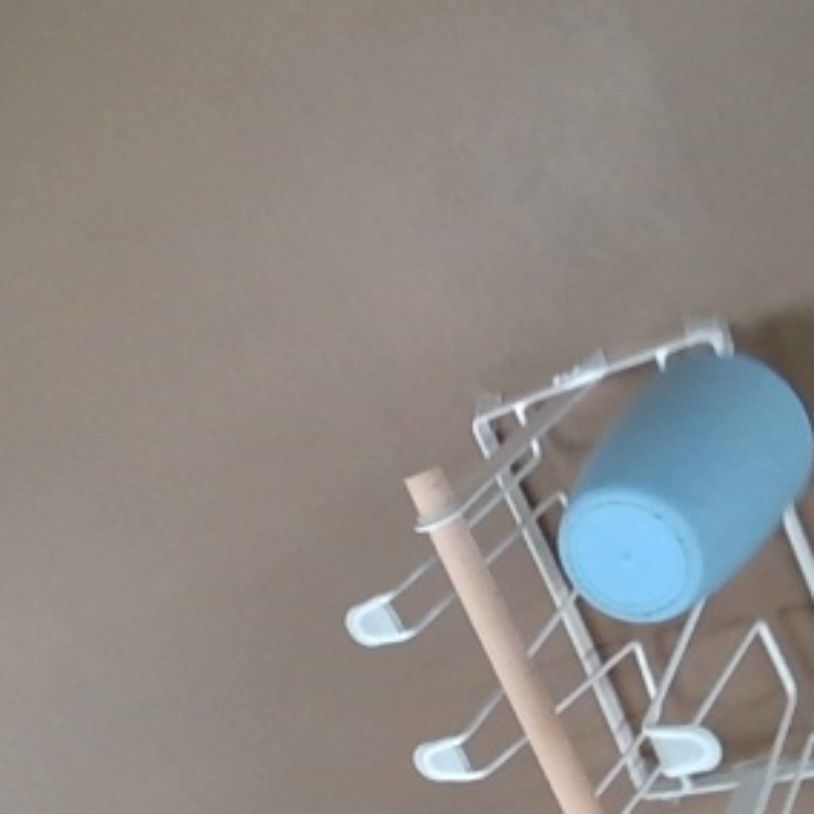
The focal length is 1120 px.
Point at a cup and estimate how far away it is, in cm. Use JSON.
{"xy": [686, 488], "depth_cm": 37.0}
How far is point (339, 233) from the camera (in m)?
0.563
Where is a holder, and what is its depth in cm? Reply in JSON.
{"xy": [517, 695], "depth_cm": 40.5}
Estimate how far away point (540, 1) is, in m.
0.472
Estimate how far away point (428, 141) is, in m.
0.521
